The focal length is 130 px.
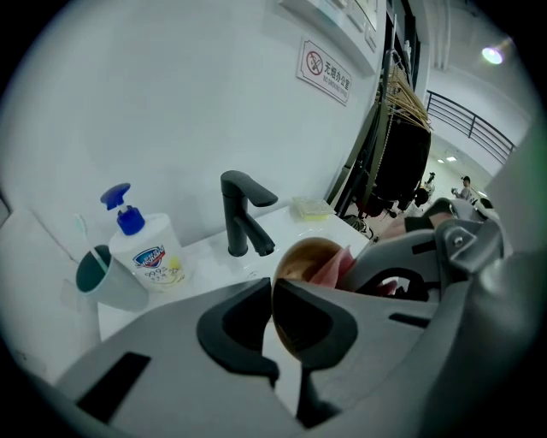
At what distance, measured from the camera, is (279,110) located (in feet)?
0.788

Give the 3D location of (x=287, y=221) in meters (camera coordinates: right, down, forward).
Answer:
(0.047, 0.013, 0.390)

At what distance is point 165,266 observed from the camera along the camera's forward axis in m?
0.154

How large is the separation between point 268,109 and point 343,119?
0.315m

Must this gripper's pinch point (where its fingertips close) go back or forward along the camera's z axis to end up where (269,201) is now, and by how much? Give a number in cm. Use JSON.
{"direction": "forward", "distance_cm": 2.0}

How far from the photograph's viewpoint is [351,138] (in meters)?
0.445

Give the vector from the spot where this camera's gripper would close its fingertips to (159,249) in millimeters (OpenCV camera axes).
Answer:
(-158, -10, 27)

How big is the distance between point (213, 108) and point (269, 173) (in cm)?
19.5

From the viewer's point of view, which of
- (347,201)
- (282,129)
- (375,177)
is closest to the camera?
(282,129)

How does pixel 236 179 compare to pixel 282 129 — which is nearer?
pixel 236 179

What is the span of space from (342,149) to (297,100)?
1.004 feet

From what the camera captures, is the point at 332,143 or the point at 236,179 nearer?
the point at 236,179

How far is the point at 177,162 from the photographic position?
0.622 feet

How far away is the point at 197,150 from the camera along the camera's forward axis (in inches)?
7.91

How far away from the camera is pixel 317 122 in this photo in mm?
314

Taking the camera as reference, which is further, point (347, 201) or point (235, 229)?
point (347, 201)

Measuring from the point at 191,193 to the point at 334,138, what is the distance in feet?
1.565

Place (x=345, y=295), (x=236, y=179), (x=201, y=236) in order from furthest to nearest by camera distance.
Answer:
(x=201, y=236) → (x=236, y=179) → (x=345, y=295)

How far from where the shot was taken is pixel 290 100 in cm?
23.6

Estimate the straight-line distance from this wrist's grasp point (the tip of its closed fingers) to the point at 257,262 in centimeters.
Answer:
18.3

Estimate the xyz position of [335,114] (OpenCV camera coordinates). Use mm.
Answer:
(206, -334, 329)

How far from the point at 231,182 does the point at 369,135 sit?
591 millimetres

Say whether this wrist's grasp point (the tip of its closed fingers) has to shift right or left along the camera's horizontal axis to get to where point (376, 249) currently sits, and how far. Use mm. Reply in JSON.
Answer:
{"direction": "right", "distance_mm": 72}

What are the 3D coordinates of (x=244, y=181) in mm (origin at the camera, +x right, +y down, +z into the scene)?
(-35, -44, 157)

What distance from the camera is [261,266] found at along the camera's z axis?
27.8 centimetres

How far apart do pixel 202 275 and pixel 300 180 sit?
1.249 feet

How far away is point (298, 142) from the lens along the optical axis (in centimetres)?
32.1
